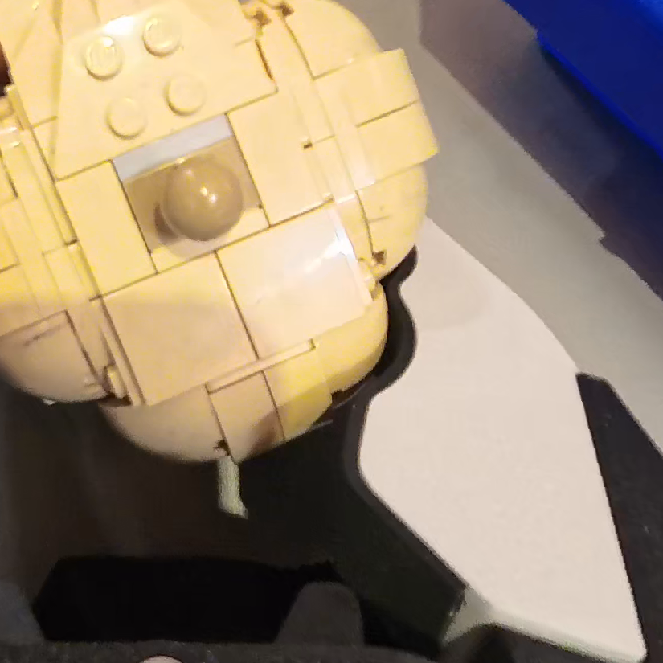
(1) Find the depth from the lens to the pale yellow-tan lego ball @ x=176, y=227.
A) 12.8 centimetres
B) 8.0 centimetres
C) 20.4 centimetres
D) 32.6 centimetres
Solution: B
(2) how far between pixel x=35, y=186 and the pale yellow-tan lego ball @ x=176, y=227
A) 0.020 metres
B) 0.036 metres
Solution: A
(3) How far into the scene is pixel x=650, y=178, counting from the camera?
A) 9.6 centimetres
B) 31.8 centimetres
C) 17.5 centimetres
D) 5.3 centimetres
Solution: C
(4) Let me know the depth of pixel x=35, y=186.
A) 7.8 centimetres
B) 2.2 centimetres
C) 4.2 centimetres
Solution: A
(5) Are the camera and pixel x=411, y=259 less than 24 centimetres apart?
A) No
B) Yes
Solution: B
